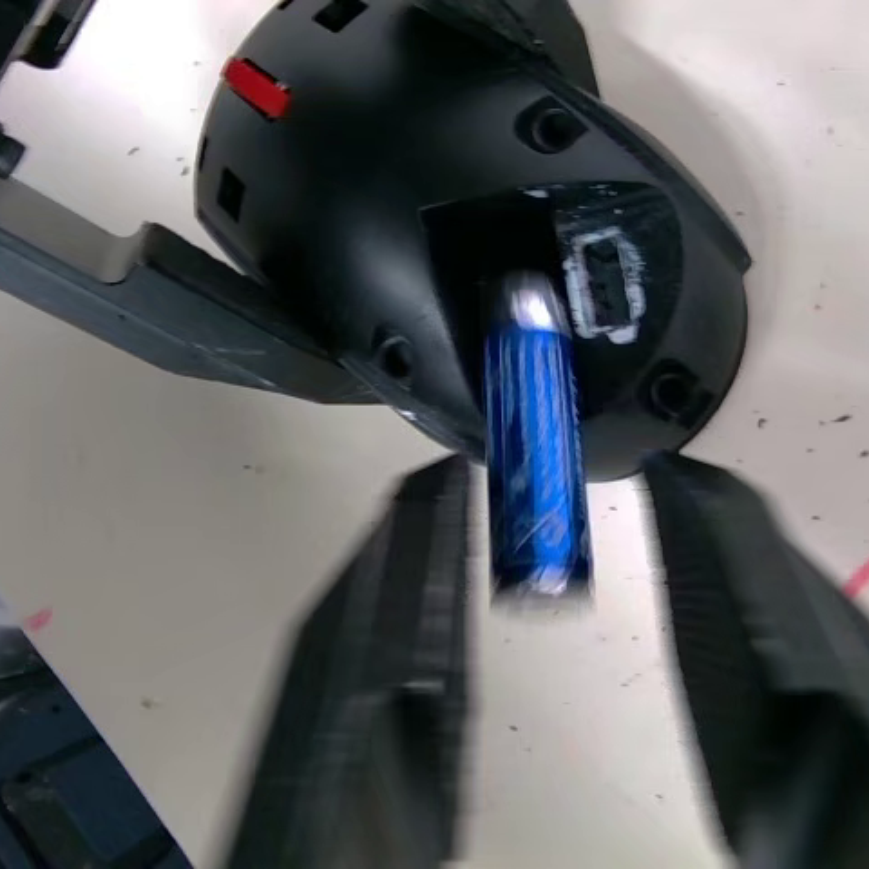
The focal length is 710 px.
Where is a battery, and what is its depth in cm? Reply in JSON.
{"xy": [534, 453], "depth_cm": 9.3}
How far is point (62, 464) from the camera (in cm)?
16.5
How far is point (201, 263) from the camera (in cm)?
11.0
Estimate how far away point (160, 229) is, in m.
0.108
